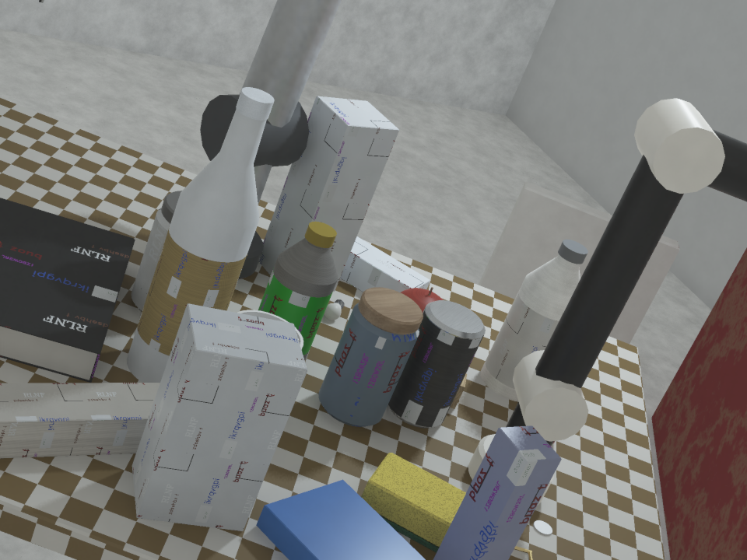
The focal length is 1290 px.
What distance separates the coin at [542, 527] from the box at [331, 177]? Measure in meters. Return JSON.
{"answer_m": 0.44}

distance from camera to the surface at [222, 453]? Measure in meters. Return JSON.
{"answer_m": 1.05}

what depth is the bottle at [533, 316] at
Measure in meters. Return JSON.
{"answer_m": 1.41}

